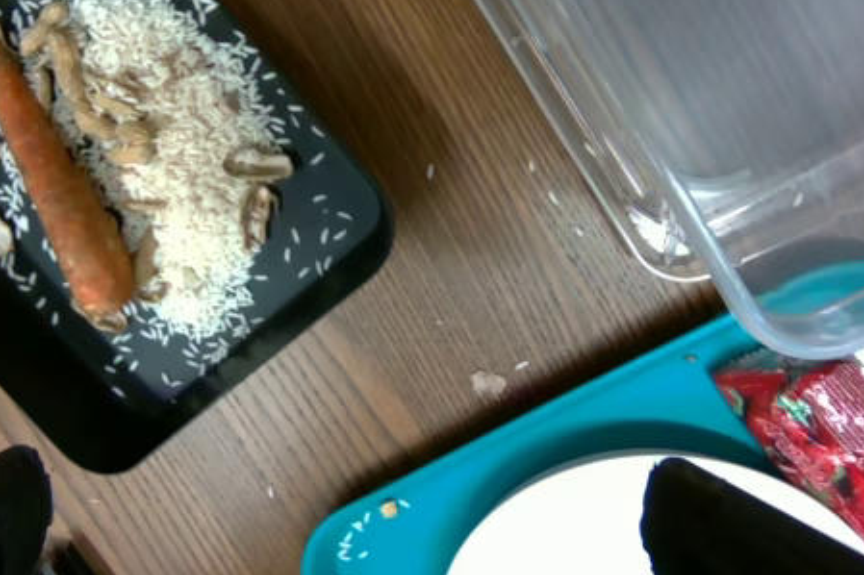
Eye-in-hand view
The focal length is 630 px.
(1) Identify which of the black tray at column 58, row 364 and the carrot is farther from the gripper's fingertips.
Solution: black tray
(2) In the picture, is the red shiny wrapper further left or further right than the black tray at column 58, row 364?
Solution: right
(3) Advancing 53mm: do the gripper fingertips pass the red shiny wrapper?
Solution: no
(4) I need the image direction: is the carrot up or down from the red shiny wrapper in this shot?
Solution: up
